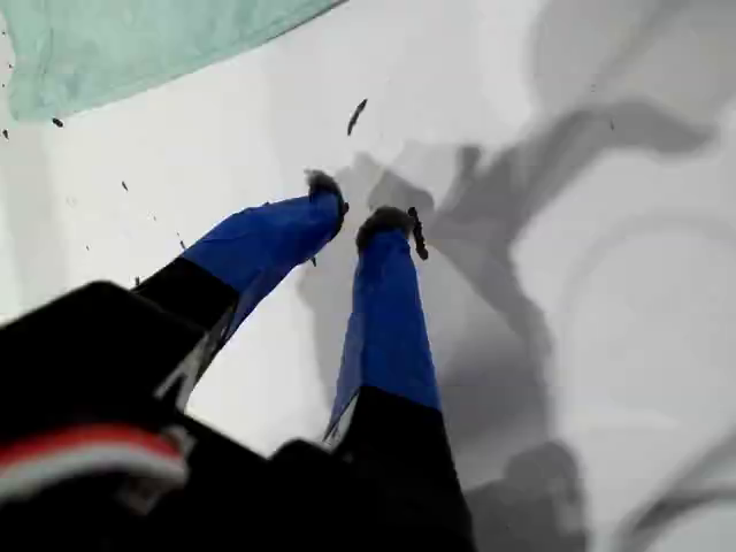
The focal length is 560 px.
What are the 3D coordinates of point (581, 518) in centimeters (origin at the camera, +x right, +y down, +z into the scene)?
(7.0, 7.8, 18.4)

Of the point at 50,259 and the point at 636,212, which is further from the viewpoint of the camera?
the point at 50,259

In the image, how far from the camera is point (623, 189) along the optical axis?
15.8 cm

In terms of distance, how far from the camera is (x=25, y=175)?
0.262 metres

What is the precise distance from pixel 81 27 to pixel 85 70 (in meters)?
0.016

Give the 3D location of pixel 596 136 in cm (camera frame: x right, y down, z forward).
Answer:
(6.4, -3.9, 15.8)

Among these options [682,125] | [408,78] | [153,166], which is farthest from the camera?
[153,166]

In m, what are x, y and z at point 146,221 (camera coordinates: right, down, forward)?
(-0.091, -0.023, 0.237)

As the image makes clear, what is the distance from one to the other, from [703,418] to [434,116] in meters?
0.118

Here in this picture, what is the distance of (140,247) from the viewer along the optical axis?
24.1 centimetres

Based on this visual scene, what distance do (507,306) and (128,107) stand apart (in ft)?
0.545

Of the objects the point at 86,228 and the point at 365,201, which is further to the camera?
the point at 86,228

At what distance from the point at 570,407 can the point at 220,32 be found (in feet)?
0.560

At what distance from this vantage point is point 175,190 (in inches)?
8.90

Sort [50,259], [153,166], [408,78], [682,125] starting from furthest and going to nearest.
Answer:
[50,259] > [153,166] > [408,78] > [682,125]

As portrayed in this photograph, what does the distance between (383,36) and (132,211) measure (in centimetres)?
13.0

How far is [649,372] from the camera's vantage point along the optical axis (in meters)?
0.166

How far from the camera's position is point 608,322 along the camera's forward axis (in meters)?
0.168

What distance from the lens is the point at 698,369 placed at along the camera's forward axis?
161mm

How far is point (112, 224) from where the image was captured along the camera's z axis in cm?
24.6

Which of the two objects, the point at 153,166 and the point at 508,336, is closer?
the point at 508,336

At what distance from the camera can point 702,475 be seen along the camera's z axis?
0.545 ft

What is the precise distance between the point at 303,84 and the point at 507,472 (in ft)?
0.487
